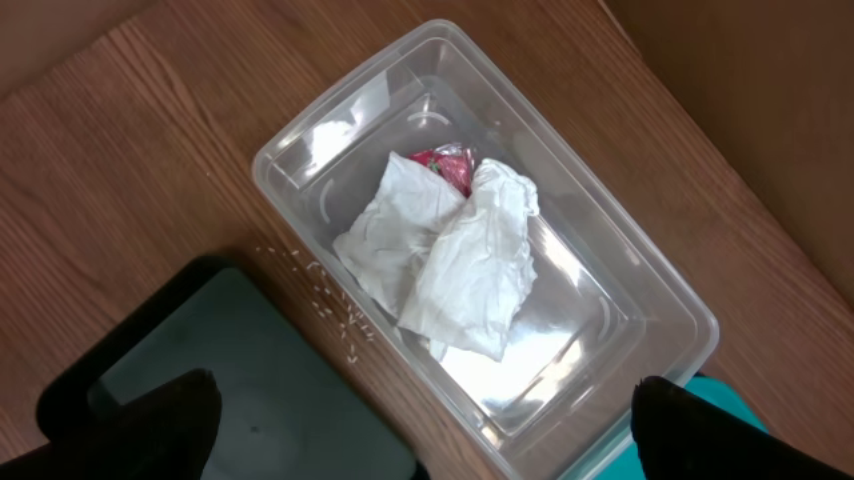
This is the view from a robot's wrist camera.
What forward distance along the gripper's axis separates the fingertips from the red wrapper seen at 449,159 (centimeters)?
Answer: The red wrapper seen at 449,159: 30.9 cm.
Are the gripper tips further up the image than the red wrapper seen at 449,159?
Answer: No.
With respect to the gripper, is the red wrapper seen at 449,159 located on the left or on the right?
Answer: It's right for the red wrapper seen at 449,159.
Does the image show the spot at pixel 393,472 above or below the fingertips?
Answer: The spot at pixel 393,472 appears below the fingertips in the image.
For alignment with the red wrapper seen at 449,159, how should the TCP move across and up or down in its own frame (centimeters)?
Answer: Go 1.8 cm right and 3.3 cm down.
